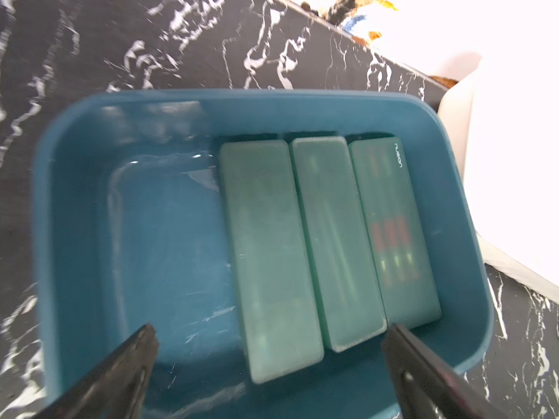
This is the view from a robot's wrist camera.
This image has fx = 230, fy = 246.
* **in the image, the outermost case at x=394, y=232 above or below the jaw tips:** Above.
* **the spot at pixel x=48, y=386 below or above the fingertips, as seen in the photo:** Below.
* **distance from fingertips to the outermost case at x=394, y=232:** 0.208 m.
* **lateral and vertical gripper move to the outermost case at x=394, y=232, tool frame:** Right by 0.132 m, down by 0.053 m.
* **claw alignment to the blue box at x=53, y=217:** Left by 0.133 m, up by 0.017 m.
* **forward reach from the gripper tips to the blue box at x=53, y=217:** 0.061 m.
